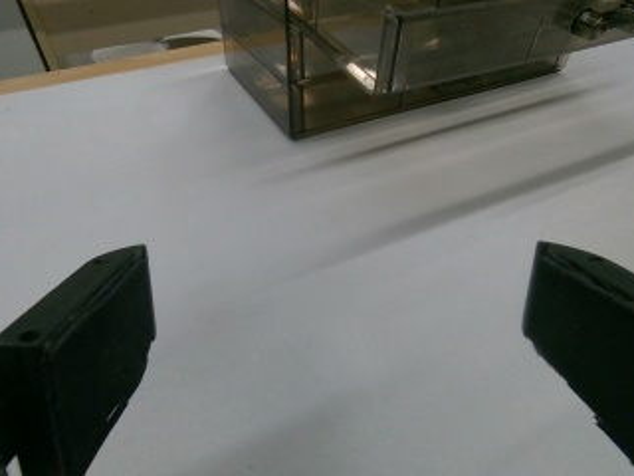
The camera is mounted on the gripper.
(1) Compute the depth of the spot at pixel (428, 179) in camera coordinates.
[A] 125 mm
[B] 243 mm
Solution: B
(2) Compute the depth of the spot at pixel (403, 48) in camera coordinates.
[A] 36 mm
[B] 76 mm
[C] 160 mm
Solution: C
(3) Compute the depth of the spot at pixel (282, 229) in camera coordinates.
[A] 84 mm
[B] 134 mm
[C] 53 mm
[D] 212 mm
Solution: D
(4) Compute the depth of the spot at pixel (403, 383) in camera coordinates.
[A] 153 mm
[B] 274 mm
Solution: A
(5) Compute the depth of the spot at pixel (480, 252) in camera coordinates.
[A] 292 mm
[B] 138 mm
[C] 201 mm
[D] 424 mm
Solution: C
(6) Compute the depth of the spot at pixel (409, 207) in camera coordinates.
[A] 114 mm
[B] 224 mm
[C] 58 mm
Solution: B
